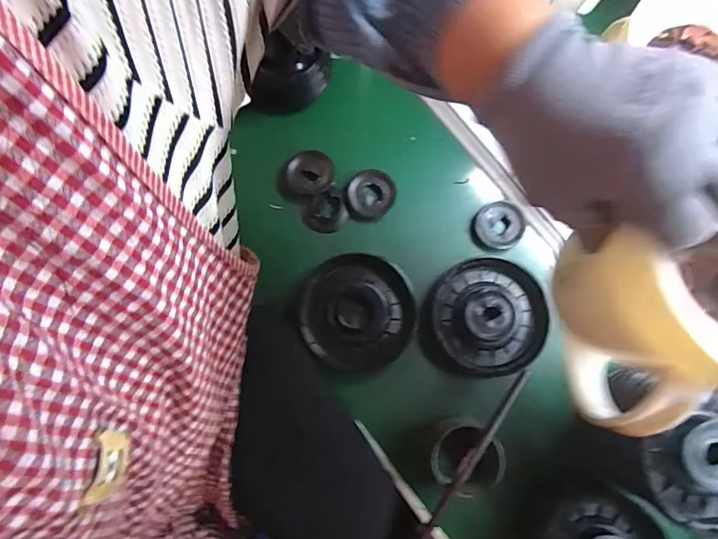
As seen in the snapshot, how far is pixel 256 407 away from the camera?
504mm

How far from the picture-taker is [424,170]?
1.854 feet

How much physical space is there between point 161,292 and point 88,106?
104mm

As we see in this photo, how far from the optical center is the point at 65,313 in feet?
0.731

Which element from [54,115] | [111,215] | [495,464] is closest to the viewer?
[54,115]

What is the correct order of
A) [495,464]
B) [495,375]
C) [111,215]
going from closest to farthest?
[111,215] < [495,464] < [495,375]

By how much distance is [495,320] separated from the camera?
51.8 centimetres

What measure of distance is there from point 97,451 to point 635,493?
496 mm

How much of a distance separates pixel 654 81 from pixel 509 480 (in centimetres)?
45.7

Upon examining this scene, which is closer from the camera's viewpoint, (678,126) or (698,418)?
(678,126)

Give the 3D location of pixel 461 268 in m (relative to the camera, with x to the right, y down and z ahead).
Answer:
(0.127, -0.001, 0.536)

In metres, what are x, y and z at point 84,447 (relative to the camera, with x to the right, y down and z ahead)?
(-0.145, 0.094, 0.230)

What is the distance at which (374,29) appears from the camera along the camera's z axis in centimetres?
23.4

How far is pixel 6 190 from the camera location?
0.179 m

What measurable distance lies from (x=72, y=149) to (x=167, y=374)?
158 mm

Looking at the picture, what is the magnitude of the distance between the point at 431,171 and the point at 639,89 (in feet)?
1.246

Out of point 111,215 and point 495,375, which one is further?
point 495,375

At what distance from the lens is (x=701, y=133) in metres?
0.187

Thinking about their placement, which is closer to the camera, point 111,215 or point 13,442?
point 13,442

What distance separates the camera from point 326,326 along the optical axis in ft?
1.752

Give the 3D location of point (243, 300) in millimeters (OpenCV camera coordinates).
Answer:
(-93, 25, 351)

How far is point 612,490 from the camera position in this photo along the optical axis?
0.464m

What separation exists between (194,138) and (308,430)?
0.368 m
